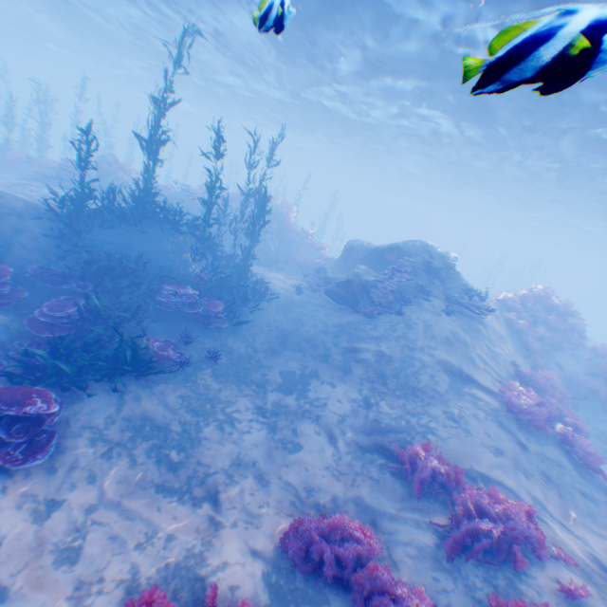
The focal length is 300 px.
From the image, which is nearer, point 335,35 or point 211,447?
point 211,447

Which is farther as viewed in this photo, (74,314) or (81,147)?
(81,147)

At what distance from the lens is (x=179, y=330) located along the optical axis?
9.95m

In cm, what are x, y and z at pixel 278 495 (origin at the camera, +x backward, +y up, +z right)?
(-659, -417, -55)

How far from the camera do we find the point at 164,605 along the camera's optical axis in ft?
13.4

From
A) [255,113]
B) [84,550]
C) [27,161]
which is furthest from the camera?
[255,113]

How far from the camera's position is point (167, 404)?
771cm

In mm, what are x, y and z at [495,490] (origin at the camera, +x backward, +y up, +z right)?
(-6500, -4012, 4113)

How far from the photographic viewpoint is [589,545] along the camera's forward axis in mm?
6473

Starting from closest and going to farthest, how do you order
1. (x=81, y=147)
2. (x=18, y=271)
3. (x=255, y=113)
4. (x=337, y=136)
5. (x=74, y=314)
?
(x=74, y=314), (x=18, y=271), (x=81, y=147), (x=337, y=136), (x=255, y=113)

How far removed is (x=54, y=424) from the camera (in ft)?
20.6

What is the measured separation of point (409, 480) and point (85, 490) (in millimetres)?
6757

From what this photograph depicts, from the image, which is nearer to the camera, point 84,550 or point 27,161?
point 84,550

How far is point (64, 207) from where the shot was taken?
10.1 meters

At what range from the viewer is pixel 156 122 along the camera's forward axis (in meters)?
10.6

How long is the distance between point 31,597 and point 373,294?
11902 millimetres

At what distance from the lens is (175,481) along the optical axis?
6461mm

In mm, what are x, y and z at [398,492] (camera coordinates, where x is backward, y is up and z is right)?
(-6809, -4245, 2138)

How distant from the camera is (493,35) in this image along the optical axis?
1164 centimetres

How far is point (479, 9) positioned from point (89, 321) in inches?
648

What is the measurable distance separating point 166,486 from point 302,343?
6.05 metres

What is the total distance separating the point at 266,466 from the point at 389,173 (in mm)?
43641

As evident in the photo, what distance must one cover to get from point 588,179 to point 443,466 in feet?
85.1
